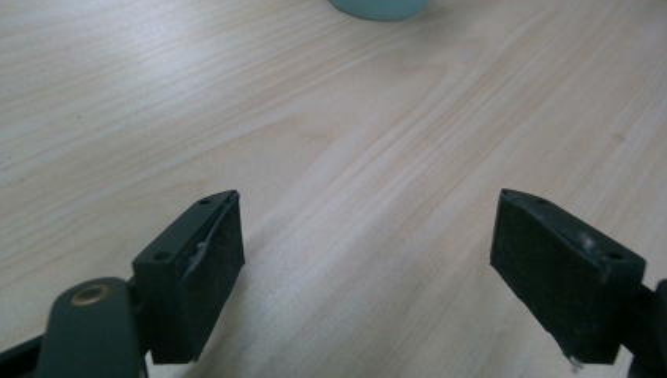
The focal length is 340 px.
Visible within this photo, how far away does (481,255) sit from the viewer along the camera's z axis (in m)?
0.128

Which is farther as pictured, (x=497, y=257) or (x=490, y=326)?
(x=490, y=326)

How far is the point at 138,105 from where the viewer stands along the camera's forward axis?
0.138m

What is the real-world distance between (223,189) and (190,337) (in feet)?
0.220

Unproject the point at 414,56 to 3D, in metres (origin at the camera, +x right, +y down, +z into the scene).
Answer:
(0.043, -0.070, 0.180)

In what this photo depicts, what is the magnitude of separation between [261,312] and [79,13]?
0.162 m

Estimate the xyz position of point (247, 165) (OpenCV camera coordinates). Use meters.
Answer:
(-0.033, -0.009, 0.132)

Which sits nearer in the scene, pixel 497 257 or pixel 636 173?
pixel 497 257

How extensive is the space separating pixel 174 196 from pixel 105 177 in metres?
0.025

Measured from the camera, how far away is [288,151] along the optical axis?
138 mm

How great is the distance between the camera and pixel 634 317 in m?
0.061

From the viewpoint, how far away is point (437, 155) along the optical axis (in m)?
0.148

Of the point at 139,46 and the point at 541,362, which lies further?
the point at 139,46

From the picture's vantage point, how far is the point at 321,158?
13.8 cm

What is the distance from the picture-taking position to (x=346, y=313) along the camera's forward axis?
0.362ft

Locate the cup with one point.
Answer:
[380,7]

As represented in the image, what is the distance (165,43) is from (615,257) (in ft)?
0.587

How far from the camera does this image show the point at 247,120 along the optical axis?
14.2cm
